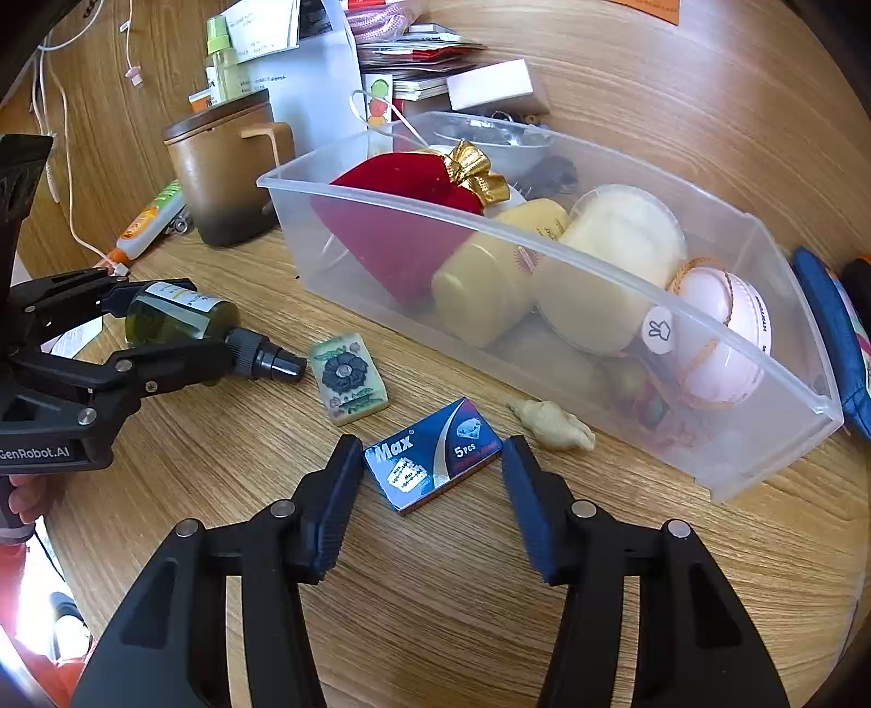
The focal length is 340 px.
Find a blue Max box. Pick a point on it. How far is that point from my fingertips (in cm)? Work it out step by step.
Where the fingertips would meet: at (433, 454), depth ~ 12.9 cm
Blue Max box: at (422, 461), depth ~ 11.5 cm
Forward = object depth - fingertip depth = 11.5 - 12.9 = -1.4 cm
Right of the fingertips ~ -0.4 cm
Down from the fingertips ~ -0.2 cm
Straight-line distance = sqrt(forward**2 + right**2 + down**2) = sqrt((-1.4)**2 + (-0.4)**2 + (-0.2)**2) = 1.5 cm
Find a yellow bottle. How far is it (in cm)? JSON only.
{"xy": [482, 293], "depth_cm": 11.0}
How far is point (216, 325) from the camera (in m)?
0.122
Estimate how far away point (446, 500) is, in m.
0.115
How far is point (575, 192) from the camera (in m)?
0.198
